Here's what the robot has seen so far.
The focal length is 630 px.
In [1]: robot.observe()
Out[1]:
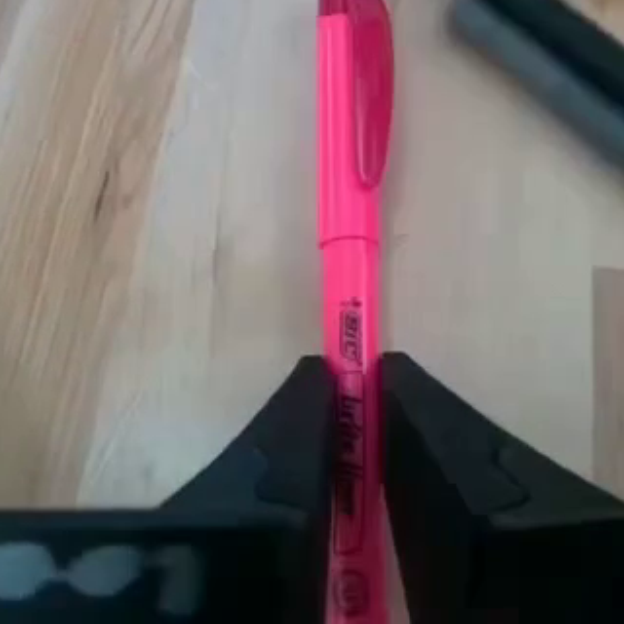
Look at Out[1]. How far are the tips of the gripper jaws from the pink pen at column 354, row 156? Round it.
~4 cm
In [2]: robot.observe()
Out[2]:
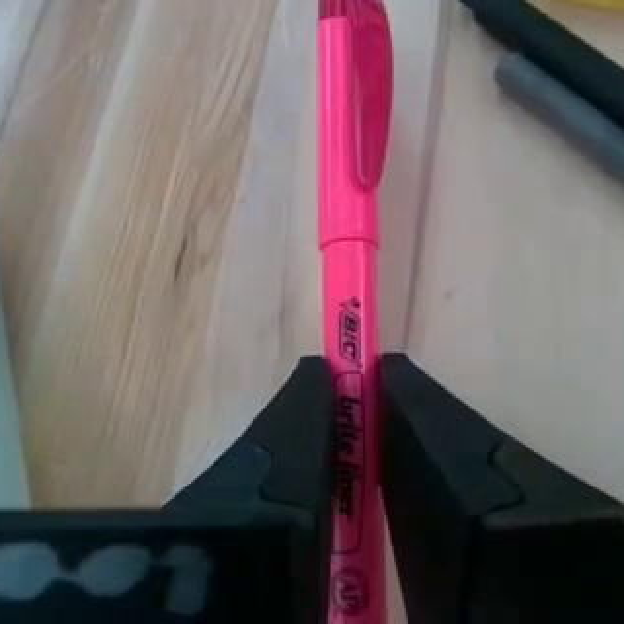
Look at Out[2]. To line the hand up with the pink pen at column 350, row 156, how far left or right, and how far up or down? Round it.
left: 0 cm, up: 4 cm
